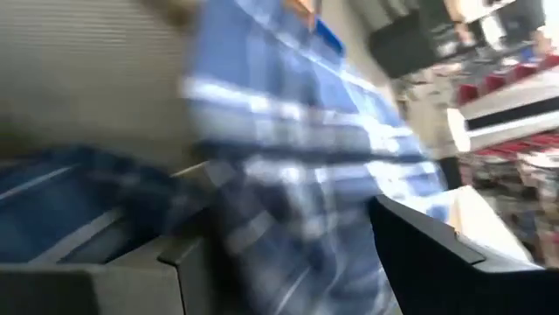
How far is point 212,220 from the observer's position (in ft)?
0.265

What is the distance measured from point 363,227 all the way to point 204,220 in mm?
65

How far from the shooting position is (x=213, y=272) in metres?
0.077

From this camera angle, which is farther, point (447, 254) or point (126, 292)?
point (447, 254)

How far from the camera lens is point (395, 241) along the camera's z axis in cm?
8.6

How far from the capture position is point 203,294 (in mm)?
72

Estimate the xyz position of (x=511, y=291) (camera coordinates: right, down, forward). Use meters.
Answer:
(0.040, 0.023, 0.048)

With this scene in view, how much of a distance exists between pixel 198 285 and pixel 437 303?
5.8 centimetres

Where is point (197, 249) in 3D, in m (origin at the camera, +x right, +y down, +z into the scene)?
(-0.020, 0.022, 0.068)

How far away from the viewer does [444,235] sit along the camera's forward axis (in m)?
0.071

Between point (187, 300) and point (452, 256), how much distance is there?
0.197ft

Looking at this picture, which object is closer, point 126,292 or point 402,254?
point 126,292

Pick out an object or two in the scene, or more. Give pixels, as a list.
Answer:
- plaid shirt [262, 219]

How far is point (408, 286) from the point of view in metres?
0.080

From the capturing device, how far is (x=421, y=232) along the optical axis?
7.3 centimetres

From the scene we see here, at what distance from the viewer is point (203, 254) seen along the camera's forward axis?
2.82 inches
